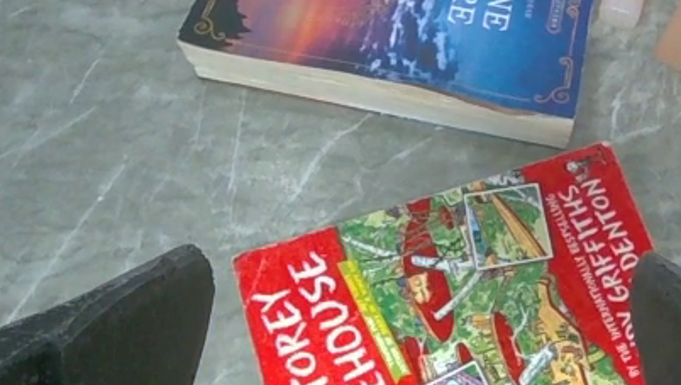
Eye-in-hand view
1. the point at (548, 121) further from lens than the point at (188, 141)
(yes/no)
No
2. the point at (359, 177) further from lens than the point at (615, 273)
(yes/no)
Yes
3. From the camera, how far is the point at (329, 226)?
About 362 mm
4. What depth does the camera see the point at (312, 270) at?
About 358 mm
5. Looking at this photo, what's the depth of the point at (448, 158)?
About 391 mm
